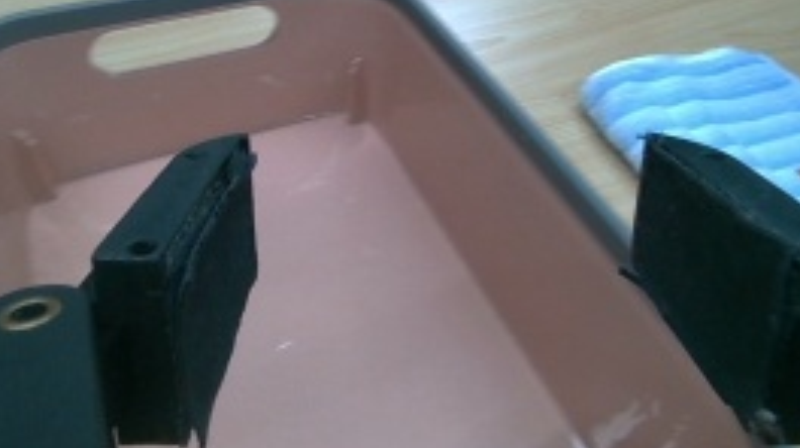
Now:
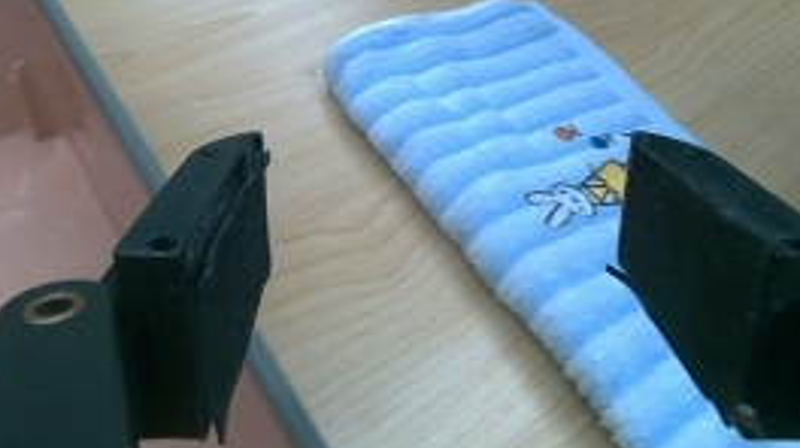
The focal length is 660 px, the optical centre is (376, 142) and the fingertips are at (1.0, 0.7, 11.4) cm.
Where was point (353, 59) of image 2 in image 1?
[614, 87]
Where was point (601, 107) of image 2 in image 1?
out of view
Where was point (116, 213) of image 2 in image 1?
[436, 192]
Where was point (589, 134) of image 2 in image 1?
out of view
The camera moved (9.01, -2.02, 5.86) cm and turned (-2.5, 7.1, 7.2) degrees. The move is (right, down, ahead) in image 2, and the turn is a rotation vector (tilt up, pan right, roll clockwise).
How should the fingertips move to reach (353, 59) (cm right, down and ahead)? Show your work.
In image 1: (614, 87)
Lens distortion: small
With the camera's turn undone = (614, 87) rotated by (2.5, -7.1, -7.2) degrees = (516, 37)
Disparity in x = 516 - 353 = 163 px
Pixels from centre = 516 - 376 = 140 px
Depth = (focal length × move right - pixels from centre × move ahead) / disparity = (660 × 9.01 - 140 × 5.86) / 163 = (5946.6 - 820.4) / 163 = 5126.2 / 163 = 31.4 cm
Right of the camera = (x - centre x) × depth / focal length = (353 - 376) × 31.4 / 660 = -1.1 cm
Down from the camera = (y - centre y) × depth / focal length = (59 - 142) × 31.4 / 660 = -3.9 cm
From the fingertips = (right, down, depth) - fingertips = (-1.1, -3.9, 31.4) - (1.0, 0.7, 11.4) = (-2.1, -4.6, 20.0) cm
Would closing now pinch that exact spot? no
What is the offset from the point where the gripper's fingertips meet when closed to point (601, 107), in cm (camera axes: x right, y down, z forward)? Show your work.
In image 1: out of view, so can't triangulate
Depth by eye ≈ 31.1 cm
Right of the camera = (x - centre x) × depth / focal length = (601 - 376) × 31.1 / 660 = 10.6 cm
Down from the camera = (y - centre y) × depth / focal length = (107 - 142) × 31.1 / 660 = -1.6 cm
From the fingertips = (right, down, depth) - fingertips = (10.6, -1.6, 31.1) - (1.0, 0.7, 11.4) = (9.6, -2.3, 19.7) cm
Would closing now pinch that exact spot? no
